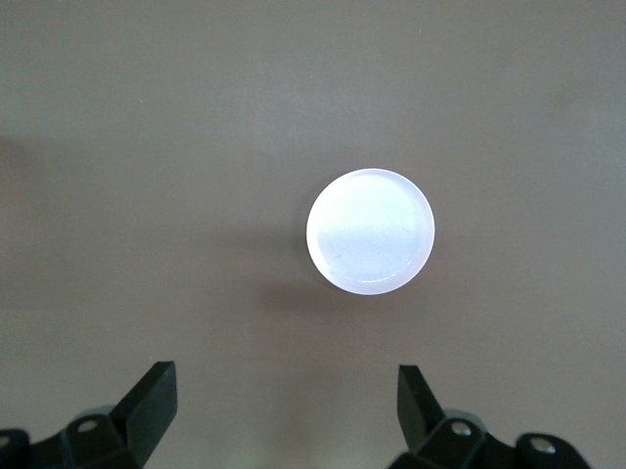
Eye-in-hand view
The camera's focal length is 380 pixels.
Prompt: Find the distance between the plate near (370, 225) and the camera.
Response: 56.3 centimeters, roughly.

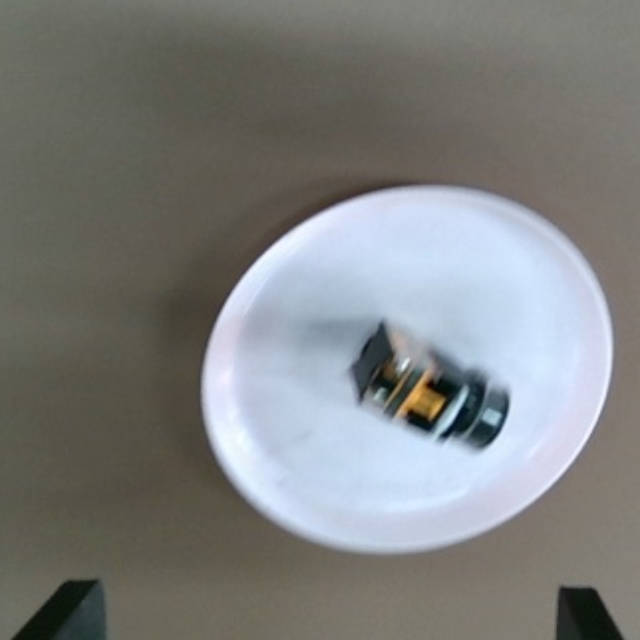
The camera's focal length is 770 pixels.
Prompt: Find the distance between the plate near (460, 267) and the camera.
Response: 34.5 centimeters, roughly.

